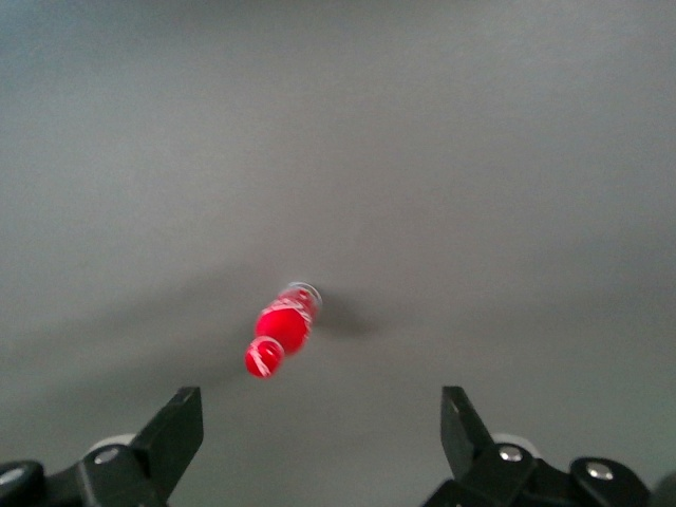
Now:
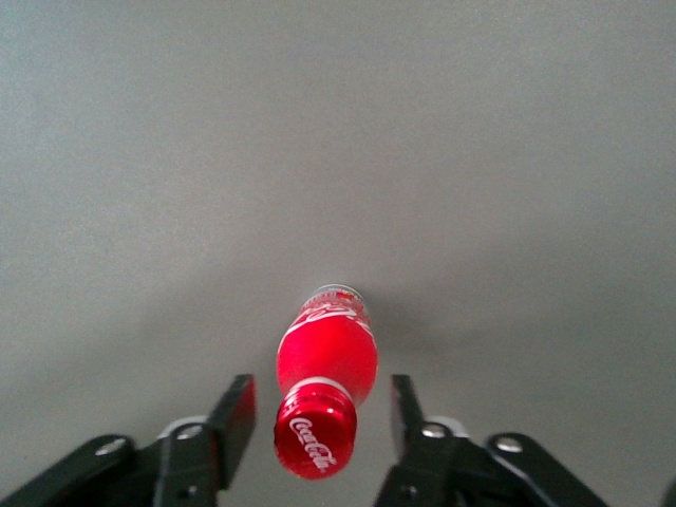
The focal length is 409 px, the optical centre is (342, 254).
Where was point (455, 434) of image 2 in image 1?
on the gripper
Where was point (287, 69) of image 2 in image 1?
[285, 150]
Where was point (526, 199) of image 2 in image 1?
[430, 249]
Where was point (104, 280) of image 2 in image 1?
[159, 269]
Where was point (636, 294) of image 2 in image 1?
[494, 318]
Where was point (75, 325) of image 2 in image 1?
[140, 294]
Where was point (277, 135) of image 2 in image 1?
[275, 191]
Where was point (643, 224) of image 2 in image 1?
[505, 274]
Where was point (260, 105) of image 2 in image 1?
[266, 171]
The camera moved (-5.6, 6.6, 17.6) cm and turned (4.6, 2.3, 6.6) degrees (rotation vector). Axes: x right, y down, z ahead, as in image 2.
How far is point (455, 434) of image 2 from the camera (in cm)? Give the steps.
Same point in image 1: it moves with the camera, so can't triangulate
Depth ≈ 10.3 cm
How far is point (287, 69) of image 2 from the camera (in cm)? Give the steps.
Same point in image 1: (285, 150)
Lens distortion: small
Corrected for the turn = (285, 150) rotated by (-4.6, -2.3, -6.6) degrees = (260, 192)
Disparity in y = 192 - 69 = 123 px
Pixels from centre = 192 - 254 = -62 px
Depth = (focal length · move down - pixels from centre · move ahead) / disparity = (409 · 6.6 - (-62) · 17.6) / 123 = (2699.4 - (-1091.2)) / 123 = 3790.6 / 123 = 30.8 cm
